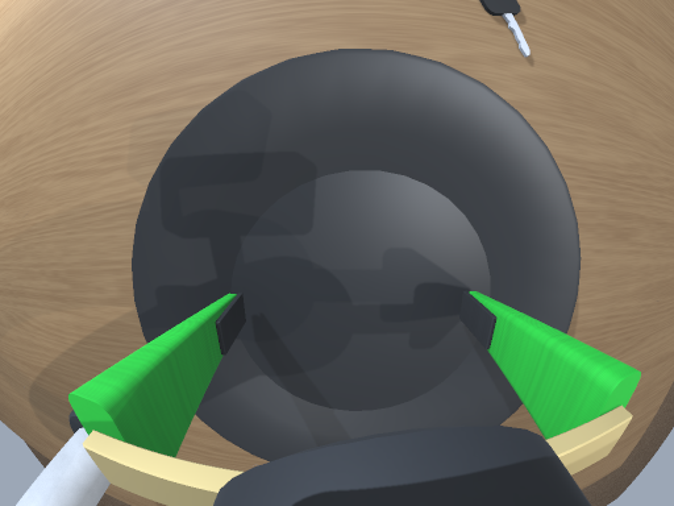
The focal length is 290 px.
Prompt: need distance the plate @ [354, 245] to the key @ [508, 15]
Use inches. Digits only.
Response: 6.2

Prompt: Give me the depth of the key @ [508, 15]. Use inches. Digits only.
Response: 4.0

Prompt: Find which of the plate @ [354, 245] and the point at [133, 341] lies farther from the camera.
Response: point at [133, 341]

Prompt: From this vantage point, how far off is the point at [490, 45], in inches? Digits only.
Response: 4.3

